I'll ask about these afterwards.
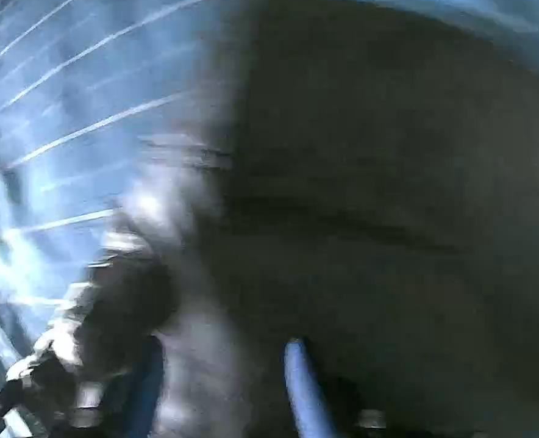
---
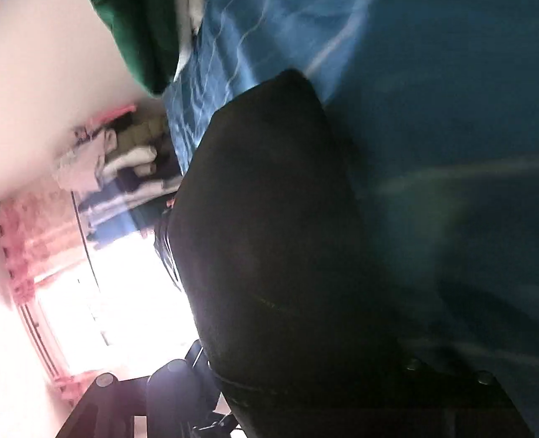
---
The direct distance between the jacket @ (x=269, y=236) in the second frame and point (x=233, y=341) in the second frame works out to 0.05 m.
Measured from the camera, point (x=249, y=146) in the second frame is 0.11 m away.
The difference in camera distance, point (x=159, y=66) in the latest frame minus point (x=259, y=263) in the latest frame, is 0.26 m.
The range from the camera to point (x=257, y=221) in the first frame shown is 0.21 m.
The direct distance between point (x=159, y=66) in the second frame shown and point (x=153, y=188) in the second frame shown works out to 1.54 m.
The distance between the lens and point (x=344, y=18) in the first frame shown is 0.19 m.
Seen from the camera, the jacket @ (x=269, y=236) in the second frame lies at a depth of 0.10 m.
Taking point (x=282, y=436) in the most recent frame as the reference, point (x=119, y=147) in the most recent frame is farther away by 1.55 m.
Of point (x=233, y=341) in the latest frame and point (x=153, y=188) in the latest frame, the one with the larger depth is point (x=153, y=188) in the latest frame.
